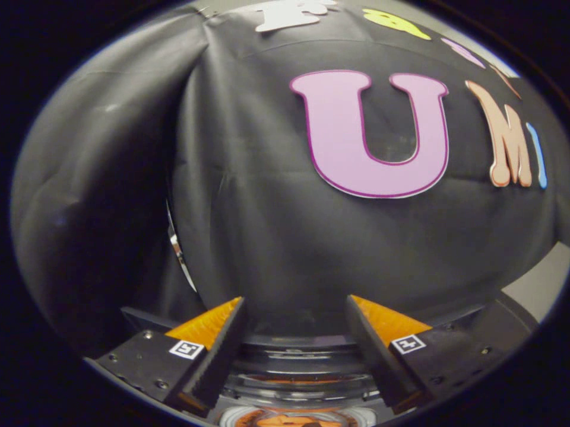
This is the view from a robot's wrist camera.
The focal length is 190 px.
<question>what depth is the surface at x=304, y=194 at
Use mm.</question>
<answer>349 mm.</answer>
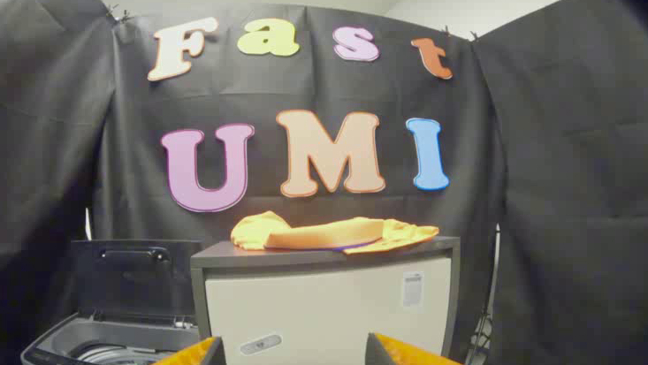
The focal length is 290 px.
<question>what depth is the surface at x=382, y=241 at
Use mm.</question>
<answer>362 mm.</answer>
